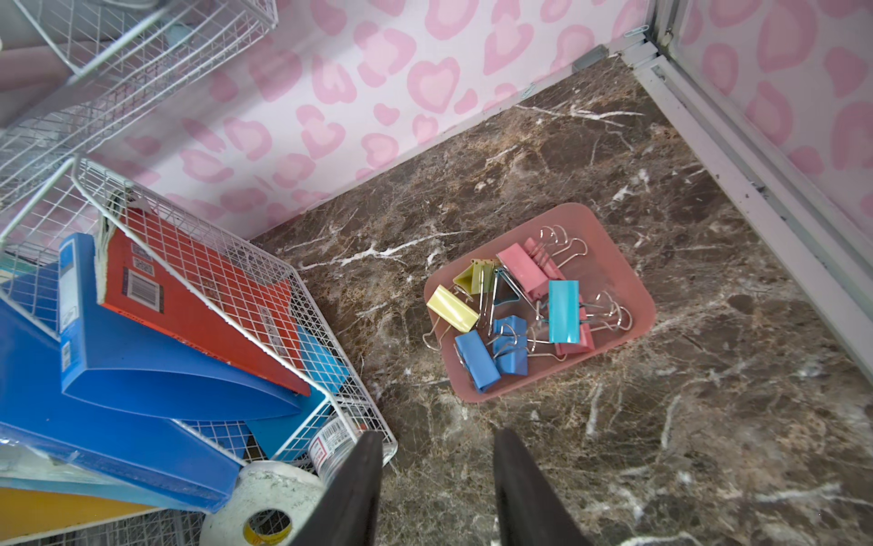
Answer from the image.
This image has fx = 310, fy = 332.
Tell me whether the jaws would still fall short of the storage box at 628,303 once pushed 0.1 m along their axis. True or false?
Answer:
true
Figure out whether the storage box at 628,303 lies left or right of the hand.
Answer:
right
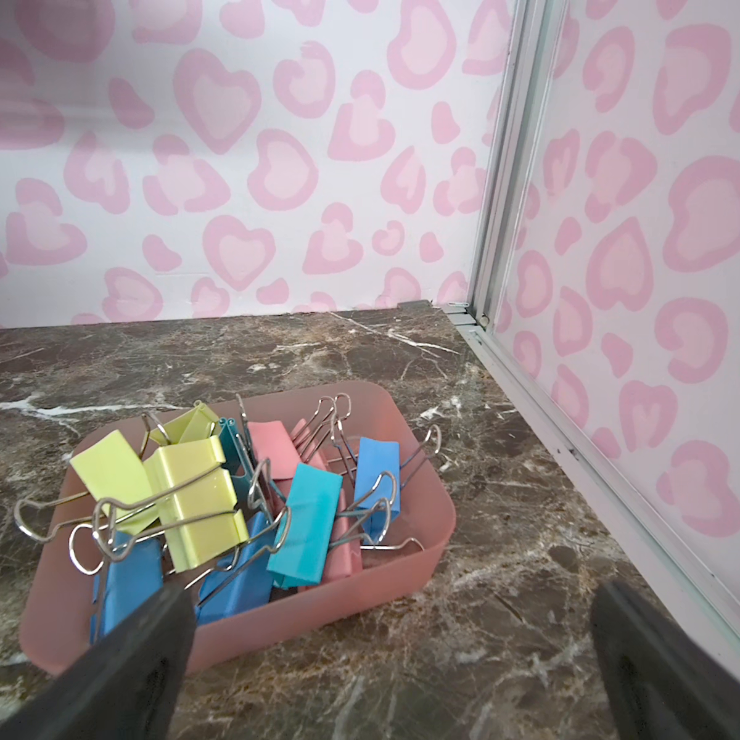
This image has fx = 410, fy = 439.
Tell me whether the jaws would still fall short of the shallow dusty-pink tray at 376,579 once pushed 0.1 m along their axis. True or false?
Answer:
false
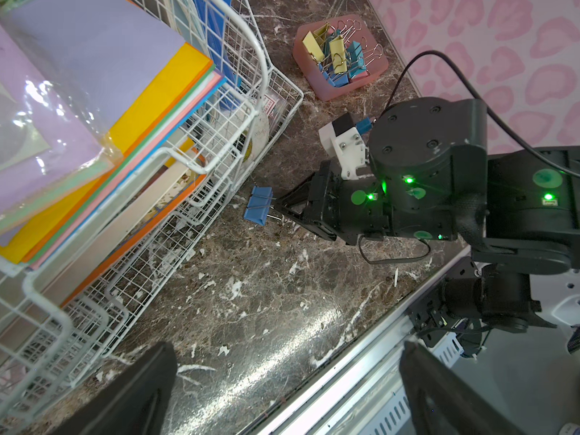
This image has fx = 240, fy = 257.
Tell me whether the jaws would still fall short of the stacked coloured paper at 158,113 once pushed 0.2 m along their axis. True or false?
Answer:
false
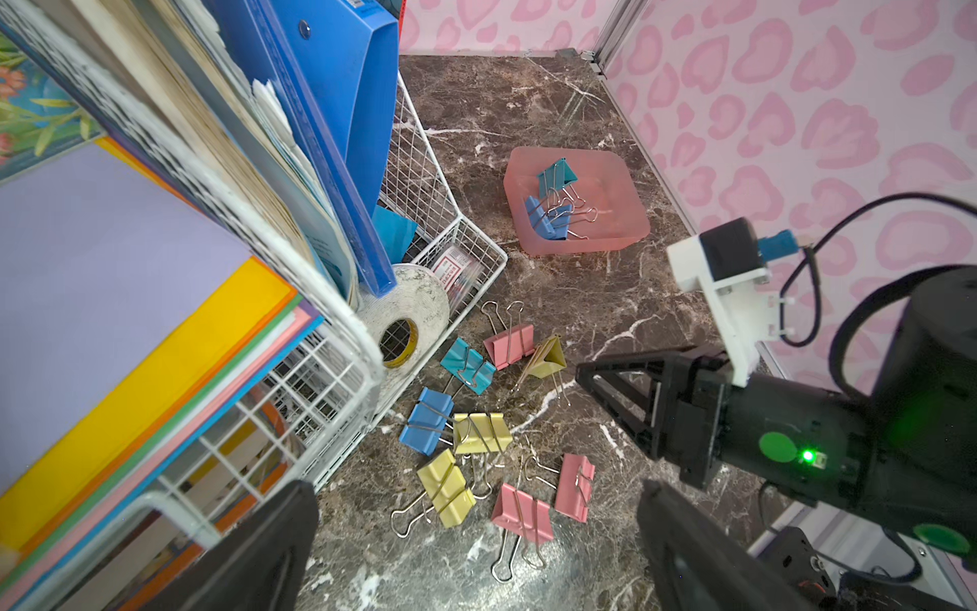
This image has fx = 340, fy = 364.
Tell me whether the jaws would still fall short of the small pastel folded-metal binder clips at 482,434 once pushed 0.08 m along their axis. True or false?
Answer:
true
